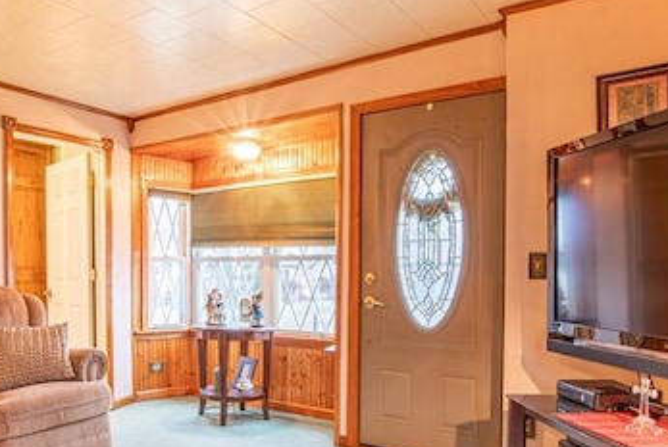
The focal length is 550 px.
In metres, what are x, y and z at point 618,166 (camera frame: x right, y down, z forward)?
(1.04, -0.20, 2.30)

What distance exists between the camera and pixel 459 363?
3269mm

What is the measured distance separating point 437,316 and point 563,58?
57.9 inches

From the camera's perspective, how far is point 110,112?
4.51 meters

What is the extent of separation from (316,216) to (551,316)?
218 centimetres

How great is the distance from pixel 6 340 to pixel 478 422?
8.94ft

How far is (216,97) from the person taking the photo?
14.1 feet

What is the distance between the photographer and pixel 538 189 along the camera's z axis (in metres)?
2.96

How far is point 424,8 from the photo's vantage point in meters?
3.05

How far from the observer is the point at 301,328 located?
4.56 meters

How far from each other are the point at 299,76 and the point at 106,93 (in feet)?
4.79

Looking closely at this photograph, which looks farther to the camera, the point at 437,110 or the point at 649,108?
the point at 437,110

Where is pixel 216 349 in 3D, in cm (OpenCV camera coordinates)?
(-107, 115, 481)

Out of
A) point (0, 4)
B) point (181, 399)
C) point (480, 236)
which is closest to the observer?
point (0, 4)

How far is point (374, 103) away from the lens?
362 centimetres

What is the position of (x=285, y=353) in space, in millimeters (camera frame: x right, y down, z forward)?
(-414, 1089, 4502)

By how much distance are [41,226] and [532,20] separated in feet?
14.6

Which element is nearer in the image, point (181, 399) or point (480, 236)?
point (480, 236)

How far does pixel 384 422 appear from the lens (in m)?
3.44

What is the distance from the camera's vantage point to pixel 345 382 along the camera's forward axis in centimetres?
357

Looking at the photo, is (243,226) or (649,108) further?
(243,226)

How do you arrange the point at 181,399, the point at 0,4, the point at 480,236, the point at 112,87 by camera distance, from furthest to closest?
the point at 181,399 > the point at 112,87 > the point at 480,236 > the point at 0,4

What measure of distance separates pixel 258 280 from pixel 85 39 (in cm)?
241
